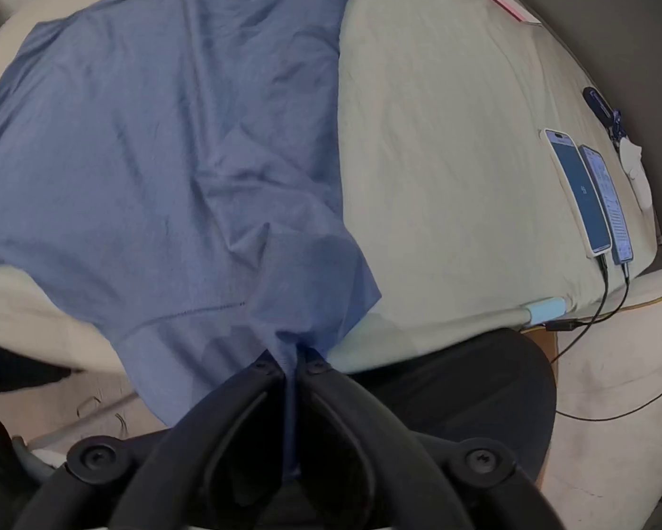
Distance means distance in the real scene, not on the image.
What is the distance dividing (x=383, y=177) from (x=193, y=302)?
0.486 ft

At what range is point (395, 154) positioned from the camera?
188 mm

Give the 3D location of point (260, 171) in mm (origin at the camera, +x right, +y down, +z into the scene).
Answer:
(-43, -57, 153)

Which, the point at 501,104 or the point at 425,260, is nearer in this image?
the point at 425,260

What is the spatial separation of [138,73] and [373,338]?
0.977 ft

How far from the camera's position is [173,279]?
13.6 centimetres

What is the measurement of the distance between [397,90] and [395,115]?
0.033 m

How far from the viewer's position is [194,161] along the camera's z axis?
0.152 meters

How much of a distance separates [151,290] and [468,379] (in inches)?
8.29

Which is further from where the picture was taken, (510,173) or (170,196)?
(510,173)

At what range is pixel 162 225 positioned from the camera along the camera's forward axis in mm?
142

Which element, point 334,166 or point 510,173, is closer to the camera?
point 334,166

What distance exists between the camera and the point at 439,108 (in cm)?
20.5

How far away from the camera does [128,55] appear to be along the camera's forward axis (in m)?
0.161

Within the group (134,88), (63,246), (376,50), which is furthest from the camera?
(376,50)

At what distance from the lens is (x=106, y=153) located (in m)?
0.144

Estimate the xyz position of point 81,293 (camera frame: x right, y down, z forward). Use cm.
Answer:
(-16.1, 2.4, 12.3)

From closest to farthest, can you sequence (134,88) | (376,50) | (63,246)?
(63,246) → (134,88) → (376,50)

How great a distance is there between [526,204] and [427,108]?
12.5cm

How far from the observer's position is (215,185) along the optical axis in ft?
0.483

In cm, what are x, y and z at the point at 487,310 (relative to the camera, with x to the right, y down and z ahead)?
(11.5, 3.5, 17.6)

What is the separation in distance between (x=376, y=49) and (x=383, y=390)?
29.6 cm

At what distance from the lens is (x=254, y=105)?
0.167 meters
